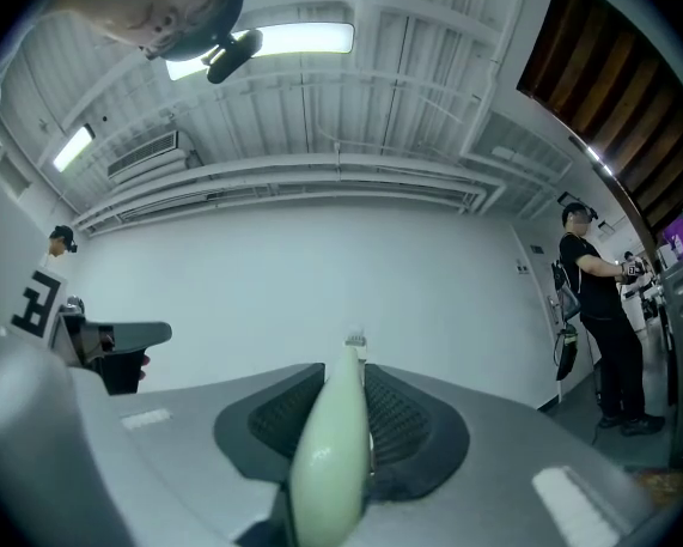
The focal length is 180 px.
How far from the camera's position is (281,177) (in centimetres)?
139.5

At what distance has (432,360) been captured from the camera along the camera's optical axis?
1.087 meters

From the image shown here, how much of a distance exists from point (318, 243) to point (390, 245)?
2.021 feet

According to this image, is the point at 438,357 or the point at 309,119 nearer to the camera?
the point at 438,357

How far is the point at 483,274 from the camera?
4.663 ft

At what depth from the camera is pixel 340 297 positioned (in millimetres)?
1290

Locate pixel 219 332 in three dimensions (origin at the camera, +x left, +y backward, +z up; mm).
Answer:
(888, -1136, -423)

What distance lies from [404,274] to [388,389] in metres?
1.401

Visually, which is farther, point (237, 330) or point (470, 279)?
point (470, 279)

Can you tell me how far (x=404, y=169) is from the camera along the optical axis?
4.635 ft

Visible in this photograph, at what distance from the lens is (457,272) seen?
1420 mm

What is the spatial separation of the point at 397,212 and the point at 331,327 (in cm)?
126.9

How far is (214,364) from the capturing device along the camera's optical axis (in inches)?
40.49

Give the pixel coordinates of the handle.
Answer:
(331, 465)

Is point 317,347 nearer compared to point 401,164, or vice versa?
point 317,347

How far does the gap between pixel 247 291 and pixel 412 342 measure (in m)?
1.267

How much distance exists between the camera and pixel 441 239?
1.576 m

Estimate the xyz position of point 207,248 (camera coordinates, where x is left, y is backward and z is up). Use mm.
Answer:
(1257, -1468, 238)
